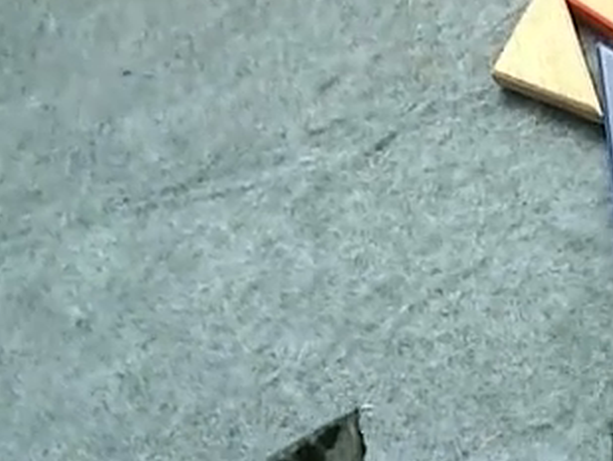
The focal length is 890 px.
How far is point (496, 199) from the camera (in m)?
0.239
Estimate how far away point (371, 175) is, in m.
0.255
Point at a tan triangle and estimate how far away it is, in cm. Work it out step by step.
Location: (538, 66)
Edges: (492, 73), (579, 44)
Apparent size = √((579 - 492)² + (73 - 44)²) = 92 px
Actual size ≈ 2.3 cm
Depth = focal length × actual size / apparent size = 890 × 2.3 / 92 = 22.2 cm
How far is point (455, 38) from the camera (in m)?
0.254
